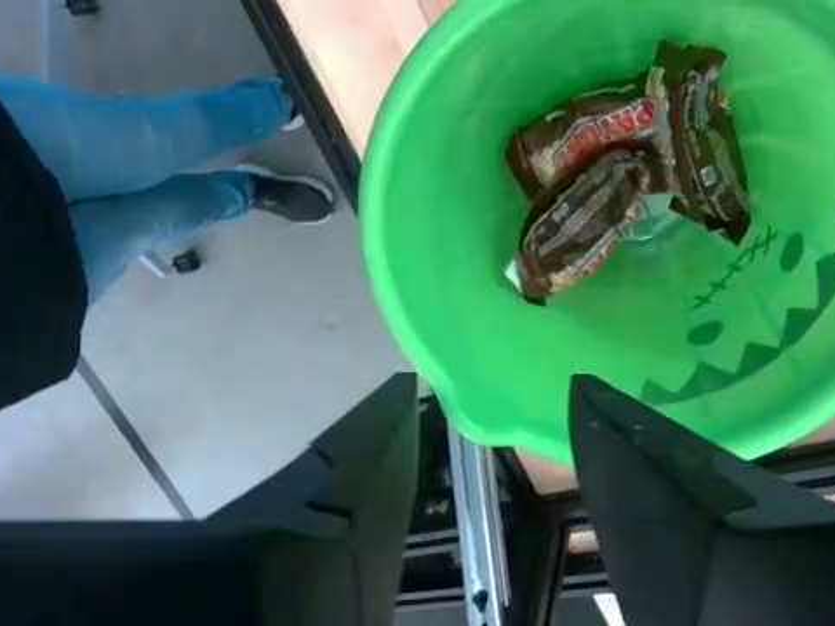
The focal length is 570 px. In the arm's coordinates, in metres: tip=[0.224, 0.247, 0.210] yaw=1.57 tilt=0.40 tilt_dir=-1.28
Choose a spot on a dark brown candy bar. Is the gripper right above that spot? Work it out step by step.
Dark brown candy bar: pixel (587, 209)
Going straight down, the gripper lands at: (626, 188)
Offset right in the image ≈ -0.016 m
Offset up in the image ≈ -0.012 m
Image right, in the arm's axes = (cos(yaw), sin(yaw)) = (cos(1.57), sin(1.57)) = (0.001, 1.000)
Image up, in the arm's axes = (-sin(yaw), cos(yaw)) = (-1.000, 0.001)
Move = offset right × image right + offset up × image up = -0.016 × (0.001, 1.000) + (-0.012) × (-1.000, 0.001) = (0.012, -0.016) m
New position = tip + move = (0.224, 0.247) + (0.012, -0.016) = (0.236, 0.231) m
Length of the move = √(0.012² + (-0.016)²) = 0.02000 m
Lined up (within 0.02 m)? 0.02000 ≥ 0.02, so no
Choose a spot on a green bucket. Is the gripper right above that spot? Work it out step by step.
Green bucket: pixel (748, 332)
Going straight down, the gripper lands at: (626, 188)
Offset right in the image ≈ 0.057 m
Offset up in the image ≈ -0.039 m
Image right, in the arm's axes = (cos(yaw), sin(yaw)) = (cos(1.57), sin(1.57)) = (0.001, 1.000)
Image up, in the arm's axes = (-sin(yaw), cos(yaw)) = (-1.000, 0.001)
Move = offset right × image right + offset up × image up = 0.057 × (0.001, 1.000) + (-0.039) × (-1.000, 0.001) = (0.039, 0.057) m
New position = tip + move = (0.224, 0.247) + (0.039, 0.057) = (0.263, 0.304) m
Length of the move = √(0.039² + 0.057²) = 0.069 m
Lined up (within 0.02 m)? 0.069 ≥ 0.02, so no
